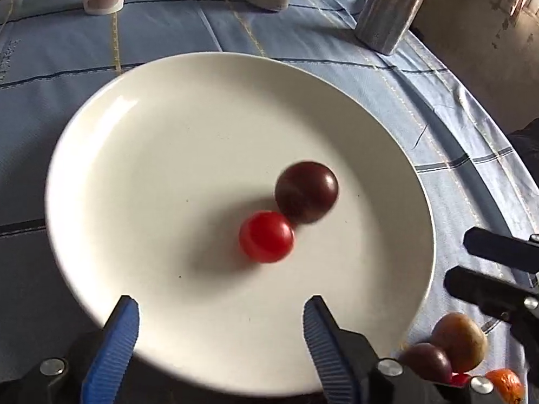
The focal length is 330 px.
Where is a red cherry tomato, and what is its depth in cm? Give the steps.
Location: (267, 236)
Opposite edges: (238, 237), (294, 237)
Apparent size = 294 − 238 = 56 px
True size ≈ 3.1 cm
Depth = focal length × true size / apparent size = 330 × 3.1 / 56 = 18.3 cm
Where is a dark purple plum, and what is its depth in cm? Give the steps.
Location: (307, 191)
Opposite edges: (284, 170), (327, 213)
Apparent size = √((327 − 284)² + (213 − 170)²) = 61 px
True size ≈ 3.7 cm
Depth = focal length × true size / apparent size = 330 × 3.7 / 61 = 20.0 cm
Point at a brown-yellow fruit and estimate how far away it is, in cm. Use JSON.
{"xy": [459, 342], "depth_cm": 16.0}
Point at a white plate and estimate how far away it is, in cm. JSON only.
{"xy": [170, 133], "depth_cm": 23.7}
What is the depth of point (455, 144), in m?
0.30
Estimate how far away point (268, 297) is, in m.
0.19
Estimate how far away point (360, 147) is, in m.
0.25
